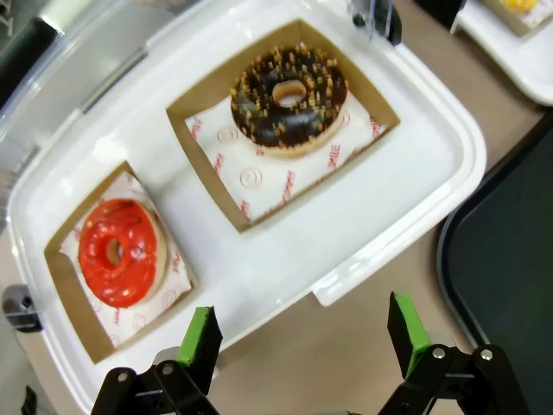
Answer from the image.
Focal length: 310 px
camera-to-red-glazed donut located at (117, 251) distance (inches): 9.8
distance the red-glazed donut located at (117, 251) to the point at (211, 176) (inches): 4.3
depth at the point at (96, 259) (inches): 9.3
